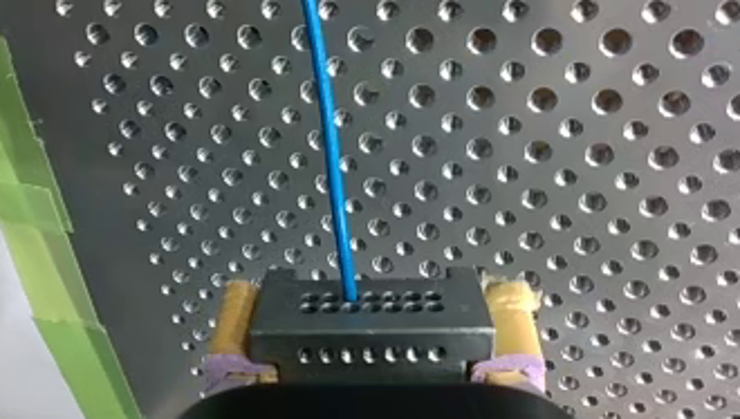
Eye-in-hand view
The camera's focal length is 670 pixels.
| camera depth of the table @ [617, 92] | 0.22 m |
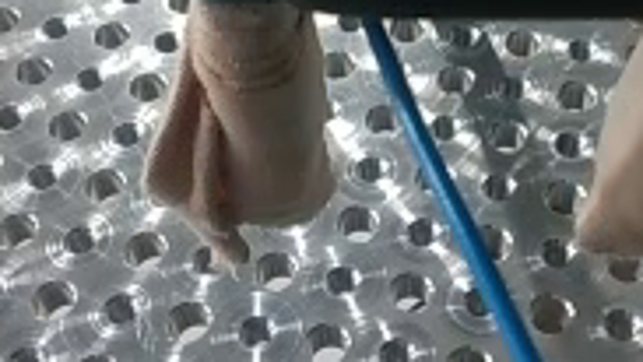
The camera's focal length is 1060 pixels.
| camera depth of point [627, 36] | 0.25 m |
